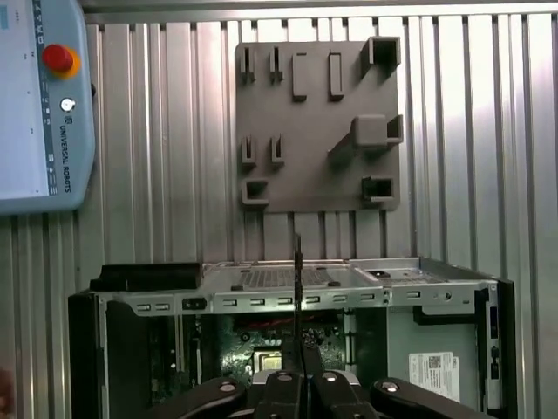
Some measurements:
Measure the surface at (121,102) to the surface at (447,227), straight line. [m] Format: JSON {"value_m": 0.452}
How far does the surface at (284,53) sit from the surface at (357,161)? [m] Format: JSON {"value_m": 0.165}
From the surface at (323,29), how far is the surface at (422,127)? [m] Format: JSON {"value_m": 0.182}
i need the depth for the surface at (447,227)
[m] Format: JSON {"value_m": 0.448}
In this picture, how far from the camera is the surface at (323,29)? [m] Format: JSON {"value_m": 0.448}
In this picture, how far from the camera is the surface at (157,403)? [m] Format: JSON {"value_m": 0.434}
